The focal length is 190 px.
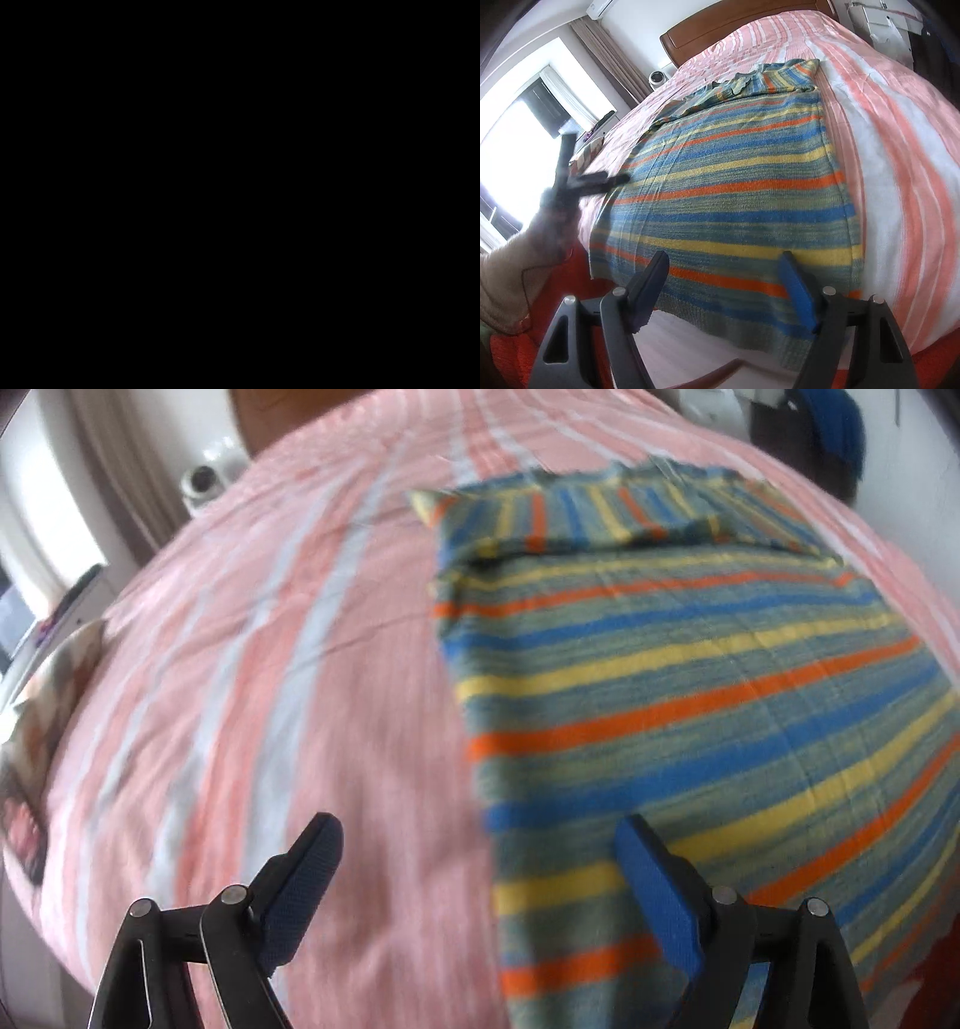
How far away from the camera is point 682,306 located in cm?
13.4

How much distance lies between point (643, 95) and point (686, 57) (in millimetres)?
943

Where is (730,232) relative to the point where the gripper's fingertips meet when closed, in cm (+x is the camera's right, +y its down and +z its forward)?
(0.6, -1.7, 0.8)

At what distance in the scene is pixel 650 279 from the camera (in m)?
0.081

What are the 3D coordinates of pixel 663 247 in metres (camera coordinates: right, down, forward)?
(-0.054, 0.040, 0.163)

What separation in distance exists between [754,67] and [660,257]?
20.99 inches

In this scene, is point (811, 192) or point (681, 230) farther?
point (681, 230)

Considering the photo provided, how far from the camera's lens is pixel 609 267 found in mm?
213

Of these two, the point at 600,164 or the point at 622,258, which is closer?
the point at 622,258

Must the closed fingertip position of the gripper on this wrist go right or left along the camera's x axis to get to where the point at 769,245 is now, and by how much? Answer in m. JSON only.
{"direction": "right", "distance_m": 0.031}

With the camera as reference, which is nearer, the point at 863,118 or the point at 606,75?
the point at 863,118

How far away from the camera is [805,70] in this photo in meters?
0.247

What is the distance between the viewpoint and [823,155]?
0.421 ft

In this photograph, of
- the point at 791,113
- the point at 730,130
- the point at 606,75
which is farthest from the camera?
the point at 606,75

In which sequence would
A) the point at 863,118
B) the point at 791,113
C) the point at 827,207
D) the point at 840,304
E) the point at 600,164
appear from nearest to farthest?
the point at 840,304
the point at 827,207
the point at 863,118
the point at 791,113
the point at 600,164

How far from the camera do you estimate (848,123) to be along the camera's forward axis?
13.8 centimetres

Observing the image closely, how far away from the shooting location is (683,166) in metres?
0.213

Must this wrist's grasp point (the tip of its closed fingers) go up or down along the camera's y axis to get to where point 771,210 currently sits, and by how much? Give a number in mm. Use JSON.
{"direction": "up", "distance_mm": 33}

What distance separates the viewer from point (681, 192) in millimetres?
189

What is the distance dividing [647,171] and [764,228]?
0.206m

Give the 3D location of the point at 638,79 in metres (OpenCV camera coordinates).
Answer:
(-1.181, -1.786, 1.951)

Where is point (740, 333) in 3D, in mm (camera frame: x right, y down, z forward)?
(13, 90, 107)

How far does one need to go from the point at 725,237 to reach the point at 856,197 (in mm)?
100

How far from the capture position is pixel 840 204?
103mm

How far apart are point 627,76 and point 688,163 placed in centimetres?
269.0

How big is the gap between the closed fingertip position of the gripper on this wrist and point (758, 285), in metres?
0.033

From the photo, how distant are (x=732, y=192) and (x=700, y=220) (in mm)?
36
